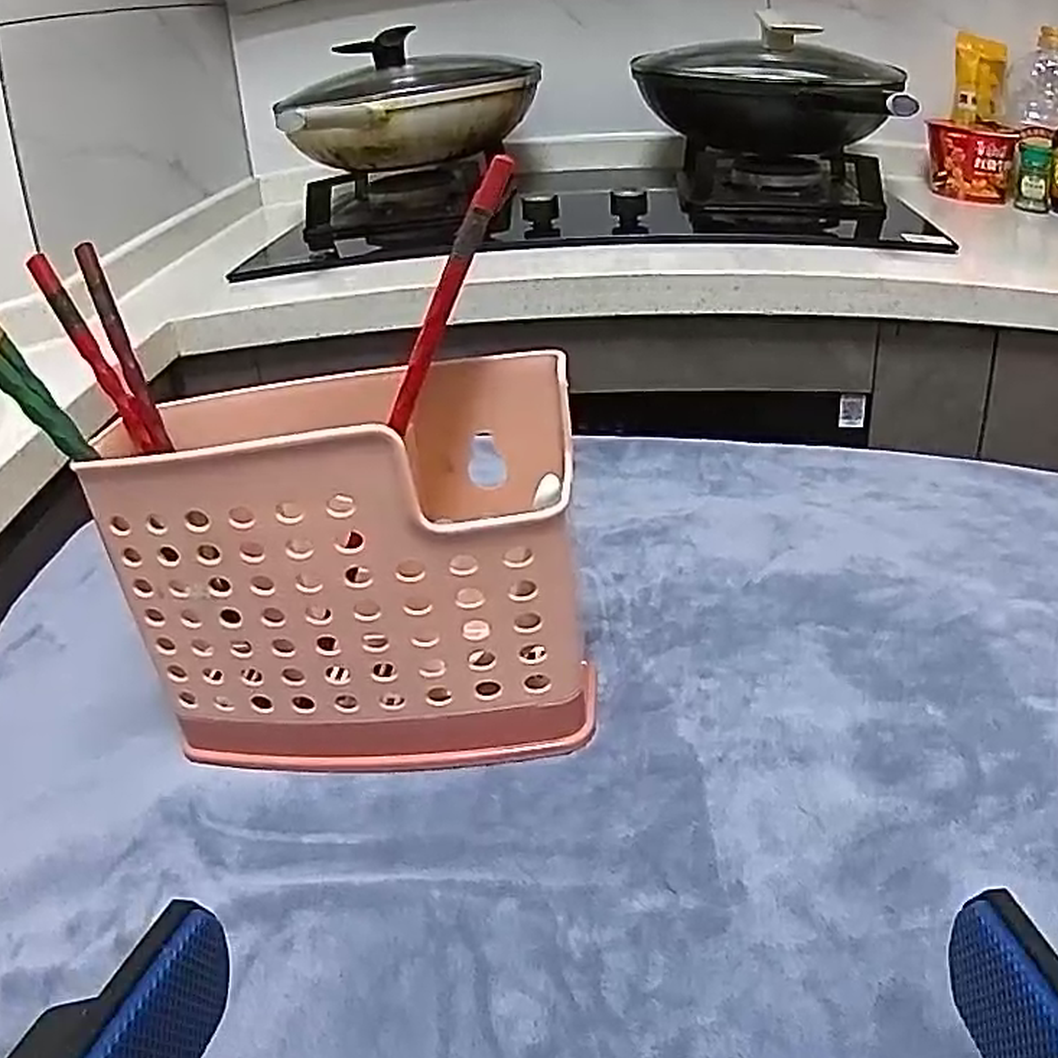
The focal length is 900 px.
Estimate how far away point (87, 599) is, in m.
0.476
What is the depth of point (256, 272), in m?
0.838
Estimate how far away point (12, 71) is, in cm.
59.7
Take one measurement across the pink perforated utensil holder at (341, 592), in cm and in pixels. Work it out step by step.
Physical size ~ 15.8 cm
Opposite edges: (316, 379), (352, 768)
Size in the image = sqrt((352 - 316)**2 + (768 - 379)**2) = 391 px
